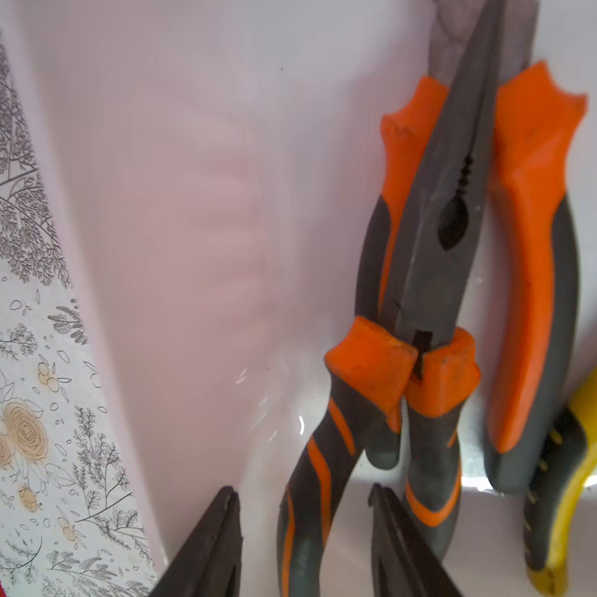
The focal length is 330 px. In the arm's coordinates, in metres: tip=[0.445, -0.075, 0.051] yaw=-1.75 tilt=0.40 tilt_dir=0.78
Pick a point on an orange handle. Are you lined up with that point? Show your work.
Orange handle: at (304, 491)
Spot straight below the gripper: (315, 499)
Offset right in the picture ≈ 0.000 m
Offset up in the picture ≈ 0.008 m
Picture right, in the arm's axes = (cos(yaw), sin(yaw)) = (cos(-1.75), sin(-1.75)) = (-0.178, -0.984)
Picture up, in the arm's axes = (-sin(yaw), cos(yaw)) = (0.984, -0.178)
Move = offset right * picture right + offset up * picture up = 0.000 * (-0.178, -0.984) + 0.008 * (0.984, -0.178) = (0.008, -0.001) m
New position = tip + move = (0.445, -0.075) + (0.008, -0.001) = (0.453, -0.076) m
Length of the move = sqrt(0.008^2 + (-0.001)^2) = 0.008 m
Lined up (within 0.02 m)? 0.008 < 0.02, so yes
